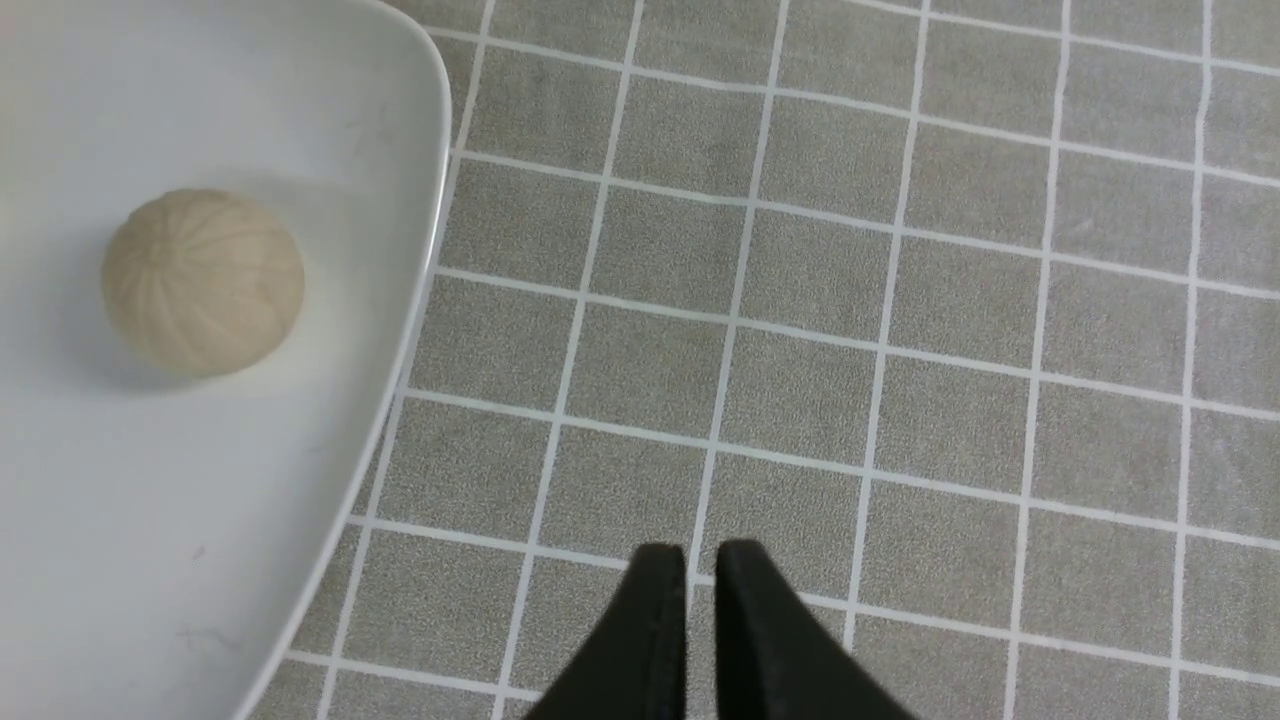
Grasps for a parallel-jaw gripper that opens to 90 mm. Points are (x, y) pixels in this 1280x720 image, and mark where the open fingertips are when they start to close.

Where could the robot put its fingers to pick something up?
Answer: [[132, 394], [308, 200]]

